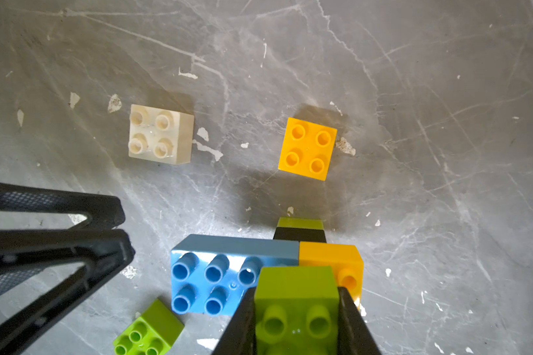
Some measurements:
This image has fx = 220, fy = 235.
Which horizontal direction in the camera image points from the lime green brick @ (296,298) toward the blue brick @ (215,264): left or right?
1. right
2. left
2
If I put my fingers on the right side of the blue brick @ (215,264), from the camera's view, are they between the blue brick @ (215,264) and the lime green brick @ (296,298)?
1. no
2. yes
2
